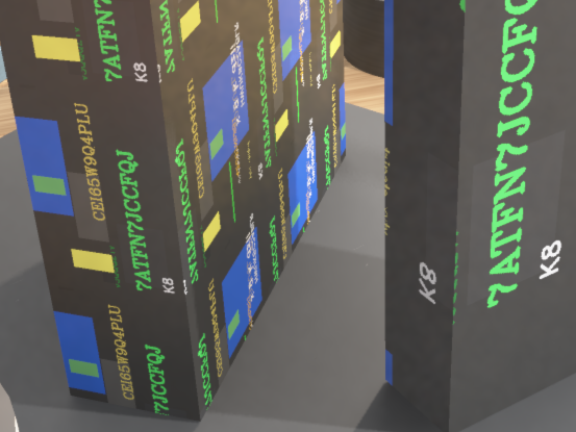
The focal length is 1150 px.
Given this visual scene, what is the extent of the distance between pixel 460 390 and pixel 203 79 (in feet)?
0.450

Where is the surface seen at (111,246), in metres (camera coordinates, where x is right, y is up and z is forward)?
(-0.059, -0.010, 0.382)

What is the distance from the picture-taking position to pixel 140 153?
35.8 cm

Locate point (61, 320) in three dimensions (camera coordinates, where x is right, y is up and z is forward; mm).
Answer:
(-81, -37, 409)

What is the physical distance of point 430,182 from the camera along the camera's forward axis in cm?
36.0

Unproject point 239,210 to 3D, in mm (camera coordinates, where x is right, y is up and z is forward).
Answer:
(-18, 2, 426)

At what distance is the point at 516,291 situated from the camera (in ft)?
1.270

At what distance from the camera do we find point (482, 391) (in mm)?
403

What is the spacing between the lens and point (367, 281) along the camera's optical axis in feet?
1.587

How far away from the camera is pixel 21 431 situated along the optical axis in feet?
1.364

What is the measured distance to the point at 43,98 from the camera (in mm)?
358

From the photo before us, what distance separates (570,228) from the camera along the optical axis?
1.271 feet

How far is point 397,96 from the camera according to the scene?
1.181 ft
